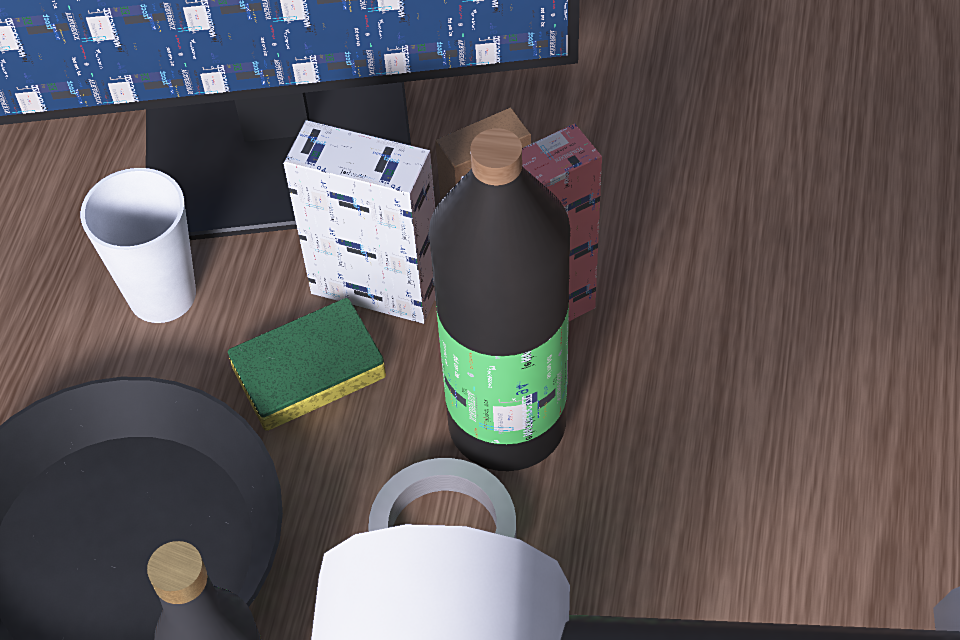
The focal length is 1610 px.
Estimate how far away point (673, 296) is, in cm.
125.1
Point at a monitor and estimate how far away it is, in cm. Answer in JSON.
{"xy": [259, 75], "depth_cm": 126.3}
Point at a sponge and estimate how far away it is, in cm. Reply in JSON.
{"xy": [307, 363], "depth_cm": 119.7}
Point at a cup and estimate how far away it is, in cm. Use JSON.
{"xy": [138, 220], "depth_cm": 123.4}
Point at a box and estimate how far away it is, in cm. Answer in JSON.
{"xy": [364, 219], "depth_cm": 115.4}
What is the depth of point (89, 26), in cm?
120.0
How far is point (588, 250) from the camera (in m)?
1.177
